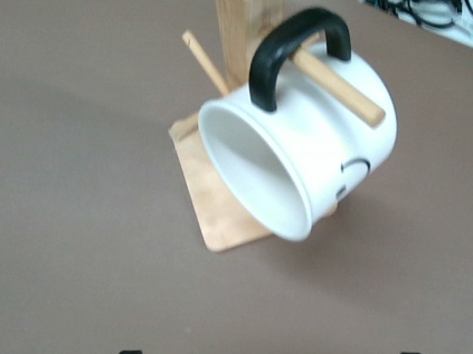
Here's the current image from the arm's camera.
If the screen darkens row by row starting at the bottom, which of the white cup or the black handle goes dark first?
the white cup
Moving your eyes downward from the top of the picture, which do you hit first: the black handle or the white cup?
the black handle
